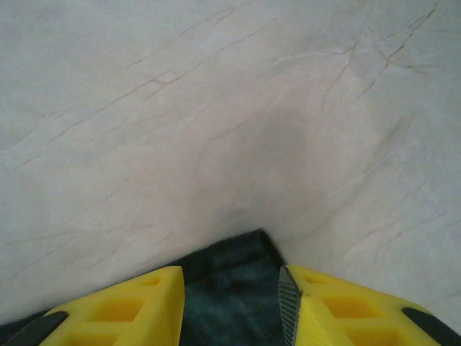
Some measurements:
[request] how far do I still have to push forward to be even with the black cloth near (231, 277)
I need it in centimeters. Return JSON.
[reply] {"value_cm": 1.5}
